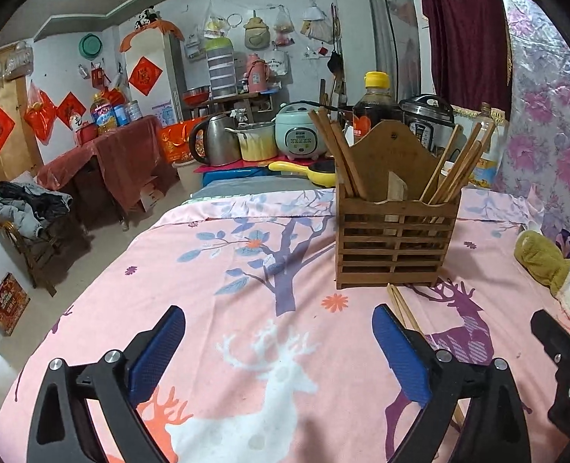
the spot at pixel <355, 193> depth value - 23.0 centimeters.
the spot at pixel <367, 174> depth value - 26.9 centimeters.
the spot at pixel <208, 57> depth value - 153.9 centimeters.
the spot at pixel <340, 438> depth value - 12.5 centimeters.
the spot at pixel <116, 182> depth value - 126.7 centimeters.
